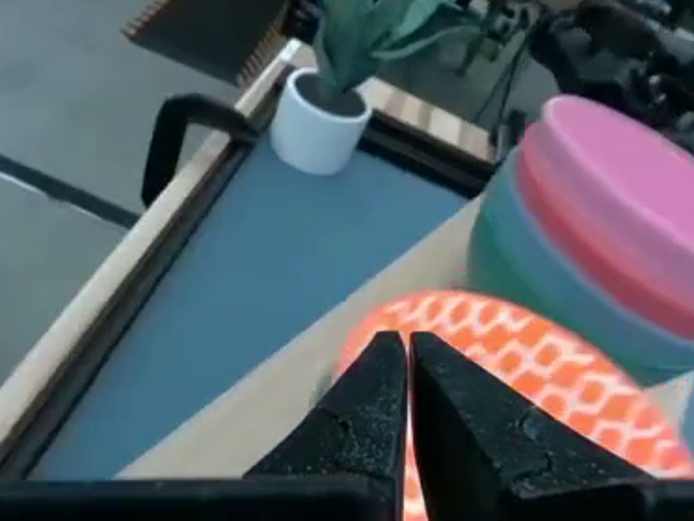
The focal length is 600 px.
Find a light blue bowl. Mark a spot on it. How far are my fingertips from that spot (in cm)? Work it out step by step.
Where the fingertips would meet: at (407, 359), depth ≈ 11.0 cm
Light blue bowl: at (518, 267), depth ≈ 30.0 cm
Forward = object depth - fingertip depth = 30.0 - 11.0 = 19.0 cm
Right of the fingertips ≈ 7.3 cm
Down from the fingertips ≈ -1.2 cm
Straight-line distance = √(forward² + right² + down²) = √(19.0² + 7.3² + (-1.2)²) = 20.4 cm
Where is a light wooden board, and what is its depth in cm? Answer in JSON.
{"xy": [8, 408], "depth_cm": 37.4}
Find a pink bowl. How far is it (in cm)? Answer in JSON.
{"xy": [663, 213], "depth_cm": 25.8}
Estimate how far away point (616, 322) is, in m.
0.275
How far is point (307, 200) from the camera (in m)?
0.671
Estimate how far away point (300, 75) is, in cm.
65.4
